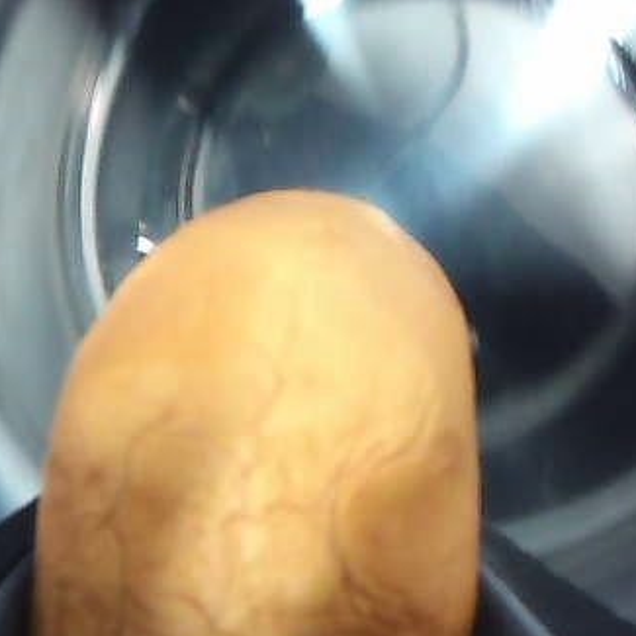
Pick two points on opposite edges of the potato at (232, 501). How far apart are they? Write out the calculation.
Physical span ≈ 4.9 cm
Edge pixels: (42, 497), (478, 508)
Span in the image = √((478 − 42)² + (508 − 497)²) = 436 px
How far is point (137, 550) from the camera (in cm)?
8.7
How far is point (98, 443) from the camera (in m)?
0.092
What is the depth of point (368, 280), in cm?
9.7
